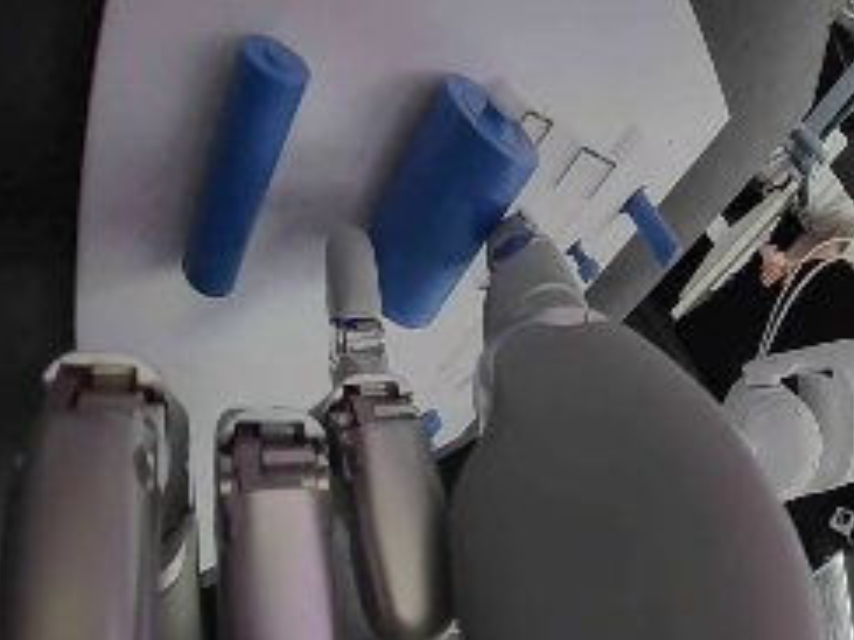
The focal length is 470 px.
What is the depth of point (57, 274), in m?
0.087
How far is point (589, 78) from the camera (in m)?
0.160
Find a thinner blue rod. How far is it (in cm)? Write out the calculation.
Location: (246, 162)
Edge pixels: (206, 295), (278, 43)
Span in the image = √((278 − 206)² + (295 − 43)²) = 262 px
Actual span ≈ 4.9 cm
Depth = focal length × actual span / span in the image = 470 × 4.9 / 262 = 8.8 cm
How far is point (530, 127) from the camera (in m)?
0.140
